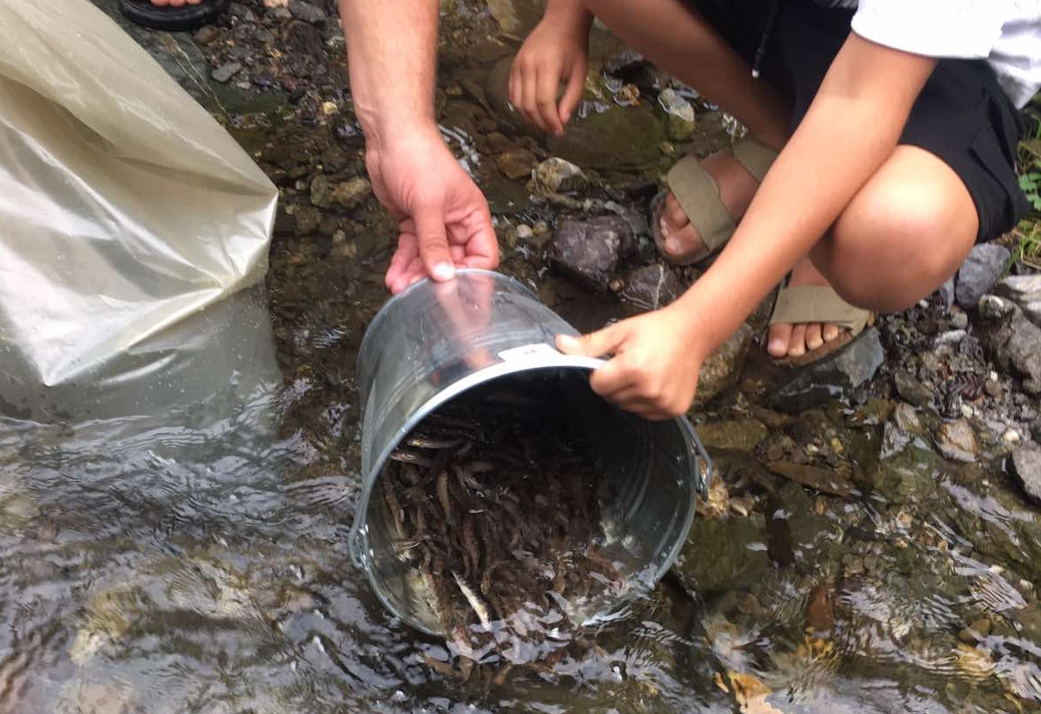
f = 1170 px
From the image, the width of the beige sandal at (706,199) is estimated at 8.4 cm.
